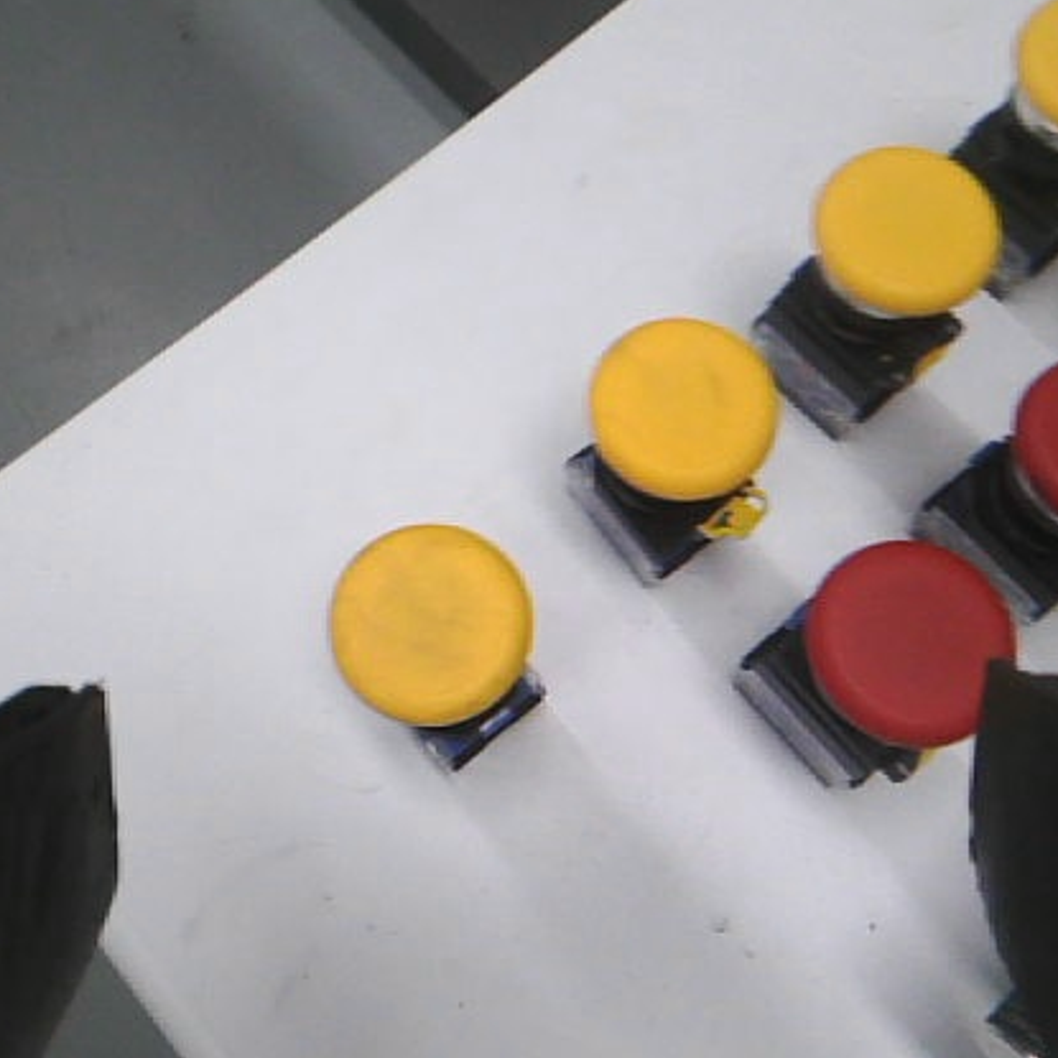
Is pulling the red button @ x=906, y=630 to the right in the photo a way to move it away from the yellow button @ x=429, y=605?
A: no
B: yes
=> B: yes
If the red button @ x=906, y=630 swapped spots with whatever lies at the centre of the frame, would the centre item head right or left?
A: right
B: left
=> A: right
